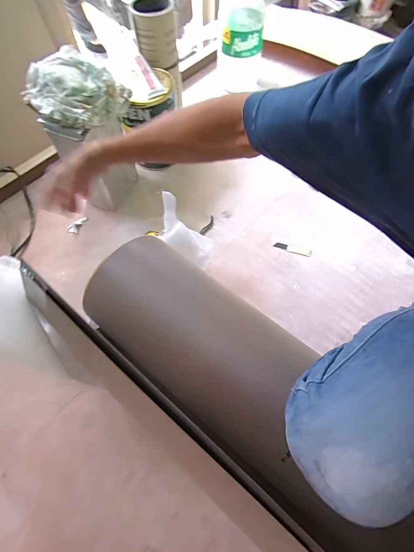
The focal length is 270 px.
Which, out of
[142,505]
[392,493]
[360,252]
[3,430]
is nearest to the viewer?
[392,493]

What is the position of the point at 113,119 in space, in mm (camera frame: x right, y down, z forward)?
(-216, -360, 629)

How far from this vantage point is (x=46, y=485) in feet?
1.736

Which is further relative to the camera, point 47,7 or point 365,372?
point 47,7

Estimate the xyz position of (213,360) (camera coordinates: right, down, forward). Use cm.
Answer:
(1.0, 13.5, 43.5)

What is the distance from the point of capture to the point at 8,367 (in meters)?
0.605

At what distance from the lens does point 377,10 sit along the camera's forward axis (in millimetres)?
1467

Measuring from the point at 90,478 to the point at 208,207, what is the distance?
2.276ft

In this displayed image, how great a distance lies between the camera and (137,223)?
0.775 meters

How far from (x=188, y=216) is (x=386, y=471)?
0.679 m

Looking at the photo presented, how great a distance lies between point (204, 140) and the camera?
1.170 ft

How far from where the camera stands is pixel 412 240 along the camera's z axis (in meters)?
0.266

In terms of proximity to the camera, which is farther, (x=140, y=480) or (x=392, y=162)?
(x=140, y=480)

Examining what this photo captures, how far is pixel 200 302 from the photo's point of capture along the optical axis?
0.480 metres

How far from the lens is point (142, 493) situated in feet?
1.711

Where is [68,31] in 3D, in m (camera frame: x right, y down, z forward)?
(-0.516, -0.909, 1.017)

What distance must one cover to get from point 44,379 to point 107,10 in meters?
1.771

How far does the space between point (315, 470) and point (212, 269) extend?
0.522 m

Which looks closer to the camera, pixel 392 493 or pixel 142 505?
pixel 392 493

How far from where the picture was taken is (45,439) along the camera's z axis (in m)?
0.565

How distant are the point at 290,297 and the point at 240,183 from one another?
378mm

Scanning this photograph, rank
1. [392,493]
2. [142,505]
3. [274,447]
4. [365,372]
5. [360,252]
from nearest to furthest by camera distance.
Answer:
[392,493] → [365,372] → [274,447] → [142,505] → [360,252]

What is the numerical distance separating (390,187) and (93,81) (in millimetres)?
635
